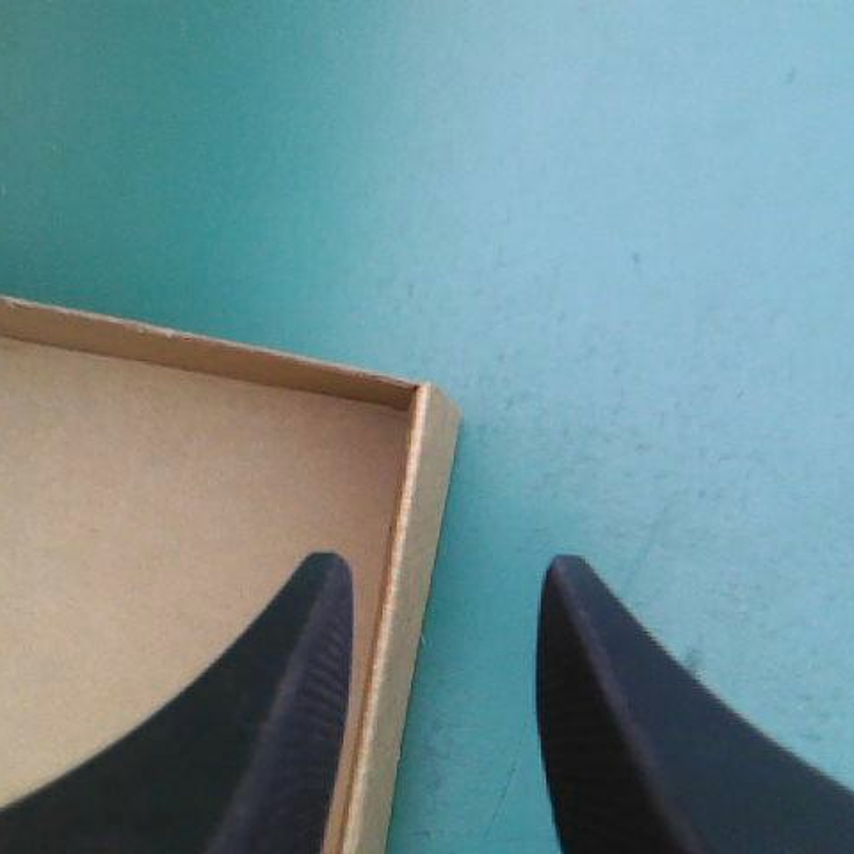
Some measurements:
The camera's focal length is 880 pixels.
* **side shift to align with the box at (x=136, y=532):** 0.113 meters to the left
* **fingers to the box at (x=136, y=532) forward along the gripper's axis:** 0.186 meters
